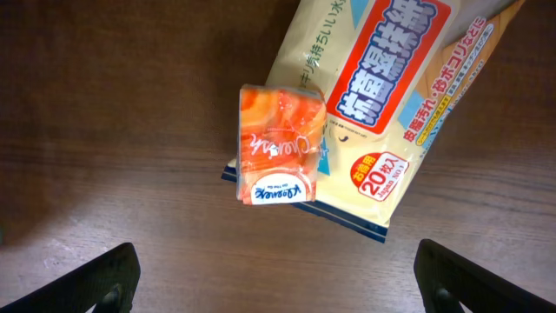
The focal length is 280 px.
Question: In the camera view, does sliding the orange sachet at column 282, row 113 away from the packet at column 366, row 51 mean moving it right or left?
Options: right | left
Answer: left

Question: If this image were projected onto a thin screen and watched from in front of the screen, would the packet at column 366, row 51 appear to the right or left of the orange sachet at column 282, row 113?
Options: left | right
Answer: right

